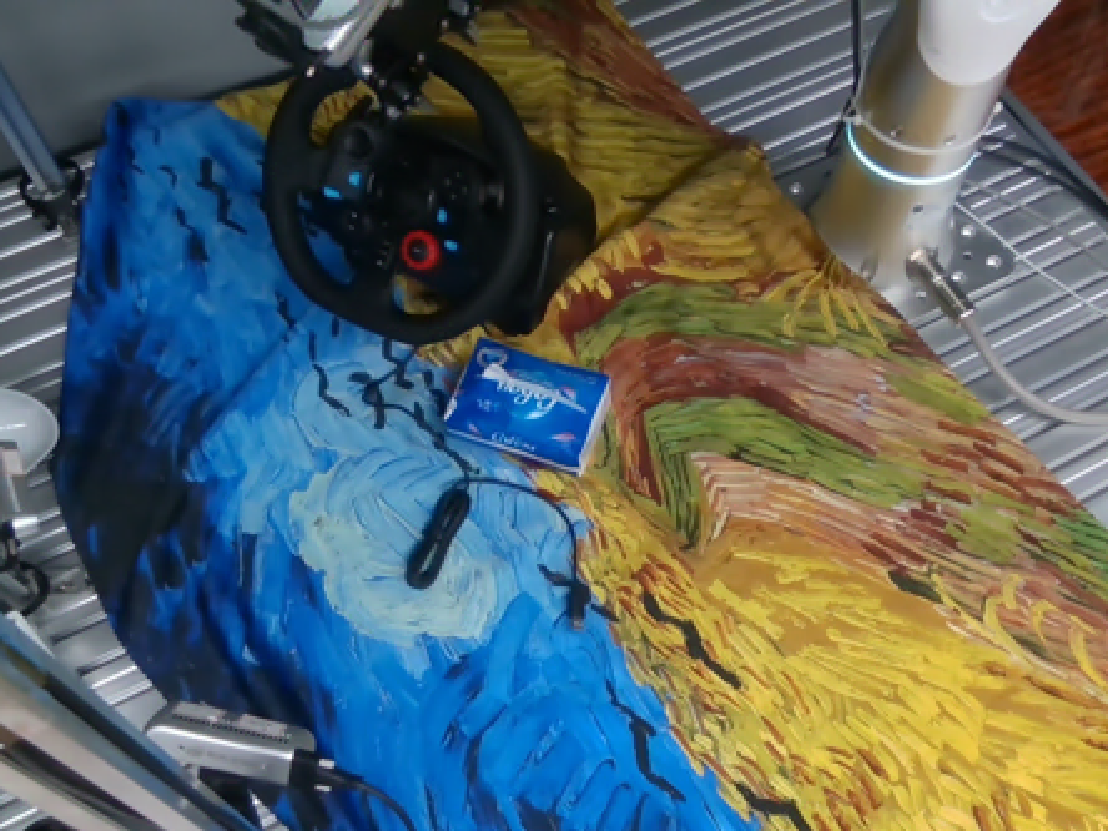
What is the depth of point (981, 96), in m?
0.986
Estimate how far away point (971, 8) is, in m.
0.886
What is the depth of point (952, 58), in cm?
93.8
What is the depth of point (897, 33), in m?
0.968
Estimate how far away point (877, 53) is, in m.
1.009
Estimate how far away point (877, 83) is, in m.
1.015
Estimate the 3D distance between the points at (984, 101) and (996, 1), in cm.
12.2
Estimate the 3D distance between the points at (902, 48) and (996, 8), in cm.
9.3
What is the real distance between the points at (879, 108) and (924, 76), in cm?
6.6
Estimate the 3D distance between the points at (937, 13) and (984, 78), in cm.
9.7
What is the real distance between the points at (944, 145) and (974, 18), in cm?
15.0
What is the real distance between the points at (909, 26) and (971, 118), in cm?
11.2
